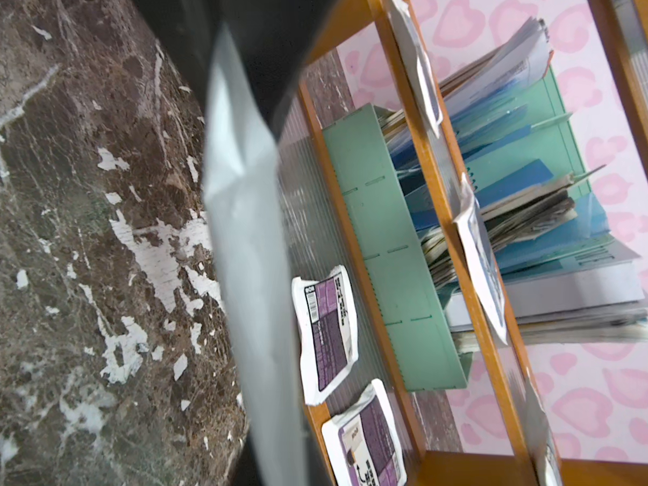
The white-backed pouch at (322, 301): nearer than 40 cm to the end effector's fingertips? yes
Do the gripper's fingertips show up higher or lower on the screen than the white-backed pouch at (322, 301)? lower
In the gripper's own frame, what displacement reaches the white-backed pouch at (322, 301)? right: 3.6 cm, down: 10.1 cm and forward: 19.1 cm
